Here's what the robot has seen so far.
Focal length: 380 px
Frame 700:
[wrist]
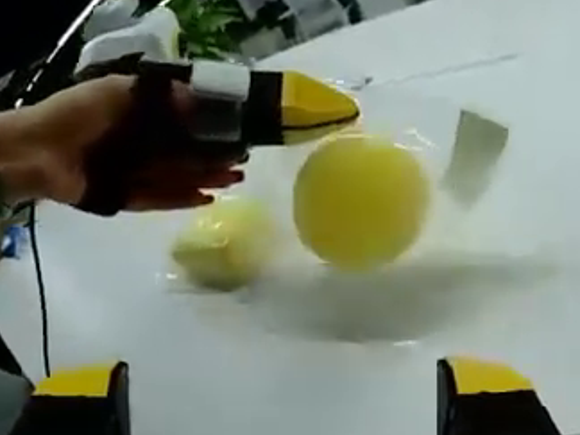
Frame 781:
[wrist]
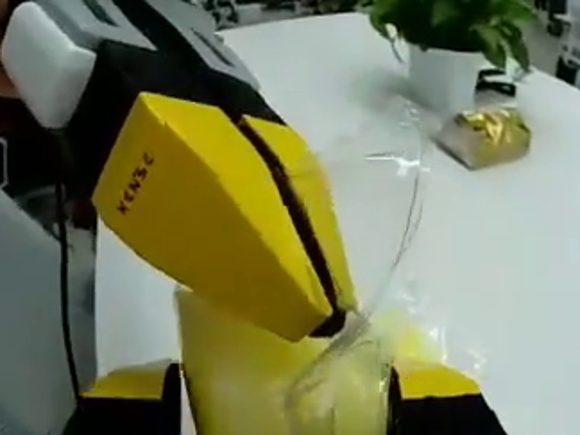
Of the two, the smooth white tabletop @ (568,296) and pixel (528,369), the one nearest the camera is pixel (528,369).
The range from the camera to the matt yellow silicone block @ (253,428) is 9 centimeters.
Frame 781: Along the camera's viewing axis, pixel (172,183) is 6 centimeters out.
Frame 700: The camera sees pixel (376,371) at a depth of 20 centimeters.
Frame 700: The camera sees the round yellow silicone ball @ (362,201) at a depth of 21 centimeters.
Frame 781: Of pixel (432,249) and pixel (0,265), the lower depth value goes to pixel (0,265).
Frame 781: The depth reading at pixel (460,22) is 54 centimeters.
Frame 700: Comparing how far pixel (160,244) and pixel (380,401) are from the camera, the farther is pixel (160,244).
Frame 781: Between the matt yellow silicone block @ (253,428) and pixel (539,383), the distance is 30 centimeters.
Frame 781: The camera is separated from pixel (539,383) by 25 centimeters.
